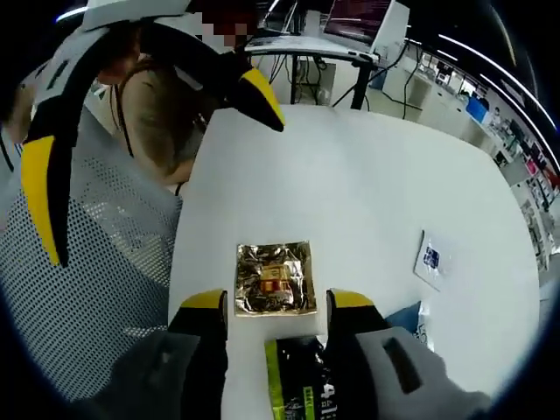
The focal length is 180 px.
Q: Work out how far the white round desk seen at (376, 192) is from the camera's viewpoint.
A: I'd say 19.9 cm.
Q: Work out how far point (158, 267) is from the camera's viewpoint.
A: I'd say 14.3 cm.
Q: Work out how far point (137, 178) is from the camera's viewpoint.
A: I'd say 14.0 cm.
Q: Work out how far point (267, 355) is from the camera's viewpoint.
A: I'd say 10.6 cm.
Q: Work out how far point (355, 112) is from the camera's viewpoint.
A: I'd say 32.7 cm.
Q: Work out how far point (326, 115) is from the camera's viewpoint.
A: I'd say 30.4 cm.
